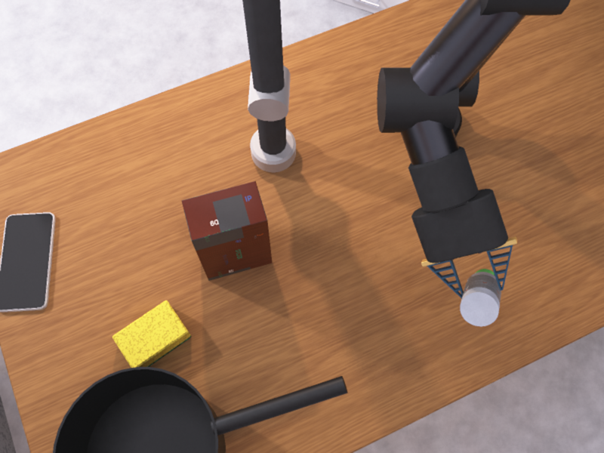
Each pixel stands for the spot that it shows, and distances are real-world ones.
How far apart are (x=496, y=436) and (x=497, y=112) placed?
790 millimetres

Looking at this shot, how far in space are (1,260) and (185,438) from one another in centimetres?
39.6

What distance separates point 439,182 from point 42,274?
61.3 cm

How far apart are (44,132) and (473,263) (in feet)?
4.269

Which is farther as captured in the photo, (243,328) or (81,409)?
(243,328)

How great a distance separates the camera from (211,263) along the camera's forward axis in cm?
89.0

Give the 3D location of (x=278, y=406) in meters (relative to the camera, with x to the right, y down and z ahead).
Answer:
(-0.029, 0.220, 0.761)

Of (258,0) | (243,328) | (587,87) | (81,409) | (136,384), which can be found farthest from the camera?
(587,87)

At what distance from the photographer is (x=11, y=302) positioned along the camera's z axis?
3.060 ft

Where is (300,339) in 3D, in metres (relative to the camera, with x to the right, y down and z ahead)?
(-0.003, 0.167, 0.923)

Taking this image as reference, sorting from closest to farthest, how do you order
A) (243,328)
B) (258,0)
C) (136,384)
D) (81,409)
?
(258,0) < (81,409) < (136,384) < (243,328)

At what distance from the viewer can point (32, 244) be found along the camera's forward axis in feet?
3.175

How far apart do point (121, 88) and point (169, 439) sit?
1.221 m

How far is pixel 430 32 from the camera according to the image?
114.1 centimetres

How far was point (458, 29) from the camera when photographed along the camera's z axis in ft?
2.138

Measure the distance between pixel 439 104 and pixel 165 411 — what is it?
0.558 metres

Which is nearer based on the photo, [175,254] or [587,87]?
[175,254]

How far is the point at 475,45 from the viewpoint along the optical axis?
2.135 feet

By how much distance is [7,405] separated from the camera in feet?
4.817

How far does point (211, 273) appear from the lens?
92.9 cm

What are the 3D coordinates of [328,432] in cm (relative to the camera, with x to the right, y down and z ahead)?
(3.7, 28.9, 87.3)

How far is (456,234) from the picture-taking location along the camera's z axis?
0.738m
